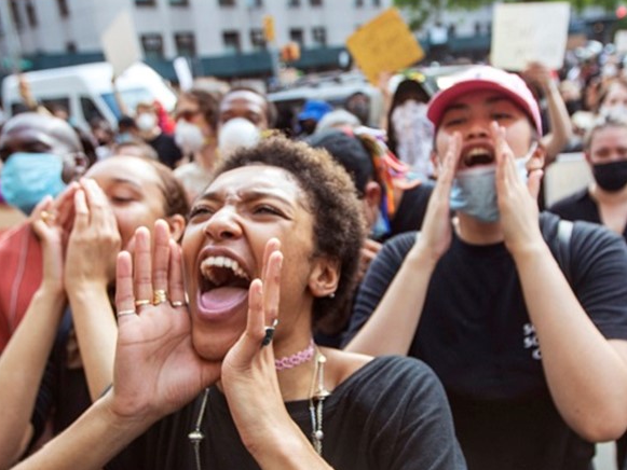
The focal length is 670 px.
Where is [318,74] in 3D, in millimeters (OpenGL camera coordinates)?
(92, 1965, -8496)

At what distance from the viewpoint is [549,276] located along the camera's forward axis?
138 centimetres

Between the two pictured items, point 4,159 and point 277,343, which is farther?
point 4,159

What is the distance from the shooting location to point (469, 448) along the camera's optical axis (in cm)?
158

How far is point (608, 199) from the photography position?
309 cm

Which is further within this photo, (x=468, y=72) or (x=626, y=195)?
(x=626, y=195)

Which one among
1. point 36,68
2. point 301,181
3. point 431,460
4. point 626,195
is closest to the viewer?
point 431,460

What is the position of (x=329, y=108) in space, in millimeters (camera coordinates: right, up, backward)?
(147, 1032, -5615)

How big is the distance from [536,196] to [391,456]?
707 mm

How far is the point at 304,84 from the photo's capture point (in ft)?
28.2

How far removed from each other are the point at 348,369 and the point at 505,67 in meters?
1.92

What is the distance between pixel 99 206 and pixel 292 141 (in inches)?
19.7

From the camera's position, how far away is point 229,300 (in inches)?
43.1

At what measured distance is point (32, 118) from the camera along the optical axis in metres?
2.89

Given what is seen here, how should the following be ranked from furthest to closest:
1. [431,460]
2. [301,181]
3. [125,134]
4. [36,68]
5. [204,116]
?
[36,68] → [125,134] → [204,116] → [301,181] → [431,460]

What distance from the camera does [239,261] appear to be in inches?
43.7

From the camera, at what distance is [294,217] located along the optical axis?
3.94ft

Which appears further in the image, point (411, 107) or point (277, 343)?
point (411, 107)

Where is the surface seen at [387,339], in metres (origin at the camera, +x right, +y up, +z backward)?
(0.17, -0.23, -1.50)

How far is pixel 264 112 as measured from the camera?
3718 millimetres

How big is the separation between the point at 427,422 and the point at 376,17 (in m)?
1.76

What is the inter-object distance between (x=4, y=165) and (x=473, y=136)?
1.94 metres

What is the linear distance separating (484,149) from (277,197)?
60 centimetres
